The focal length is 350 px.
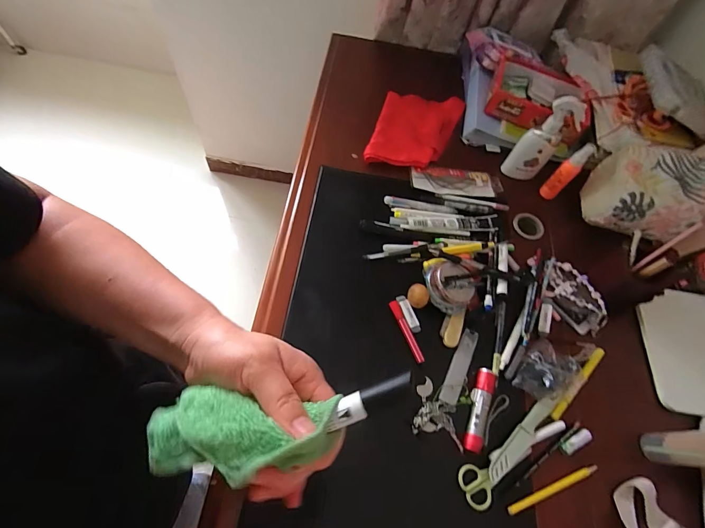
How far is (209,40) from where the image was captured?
1107 mm

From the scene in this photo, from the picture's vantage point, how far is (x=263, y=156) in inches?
58.59

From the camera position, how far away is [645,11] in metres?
0.769

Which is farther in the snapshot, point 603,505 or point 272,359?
point 603,505

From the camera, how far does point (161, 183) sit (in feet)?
5.658

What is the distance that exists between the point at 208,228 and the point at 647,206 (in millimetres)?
1519

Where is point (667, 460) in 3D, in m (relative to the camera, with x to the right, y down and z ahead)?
(0.429, 0.267, 0.483)

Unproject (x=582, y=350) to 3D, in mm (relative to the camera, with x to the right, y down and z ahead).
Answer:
(365, 137, 563)

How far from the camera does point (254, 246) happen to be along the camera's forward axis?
1.477 m

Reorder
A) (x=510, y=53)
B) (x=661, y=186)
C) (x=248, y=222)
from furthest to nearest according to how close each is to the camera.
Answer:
(x=248, y=222), (x=510, y=53), (x=661, y=186)

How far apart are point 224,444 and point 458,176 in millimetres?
638

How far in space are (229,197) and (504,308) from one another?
1.292m

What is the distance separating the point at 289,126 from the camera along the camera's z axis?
4.518 feet

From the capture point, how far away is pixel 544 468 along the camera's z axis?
1.589ft

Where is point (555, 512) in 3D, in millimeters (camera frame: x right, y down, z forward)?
(271, 332, 472)

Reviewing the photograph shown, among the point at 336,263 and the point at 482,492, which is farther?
the point at 336,263

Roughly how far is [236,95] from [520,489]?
1.395 m

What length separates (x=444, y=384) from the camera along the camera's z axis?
0.519 meters

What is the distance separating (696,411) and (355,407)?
61.7 centimetres

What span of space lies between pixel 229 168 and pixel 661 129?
1438 millimetres

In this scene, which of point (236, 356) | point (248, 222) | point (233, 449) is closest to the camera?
point (233, 449)

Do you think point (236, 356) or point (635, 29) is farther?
point (635, 29)

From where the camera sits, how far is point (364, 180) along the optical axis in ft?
2.256
